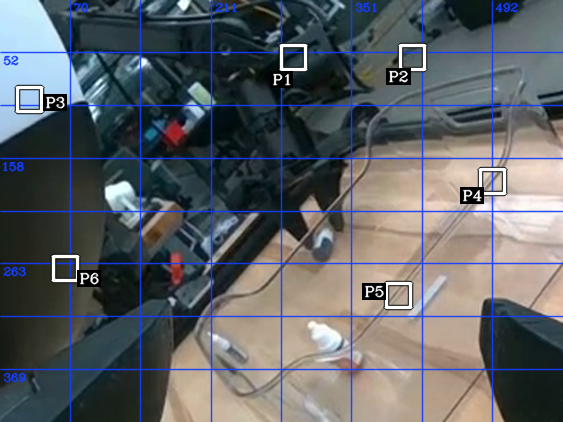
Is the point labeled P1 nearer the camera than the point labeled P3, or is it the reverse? The point labeled P3.
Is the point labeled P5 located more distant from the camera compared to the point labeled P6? Yes.
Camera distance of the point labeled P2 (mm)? About 4163 mm.
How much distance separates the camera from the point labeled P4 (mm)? About 465 mm.
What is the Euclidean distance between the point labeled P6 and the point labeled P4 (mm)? About 403 mm.
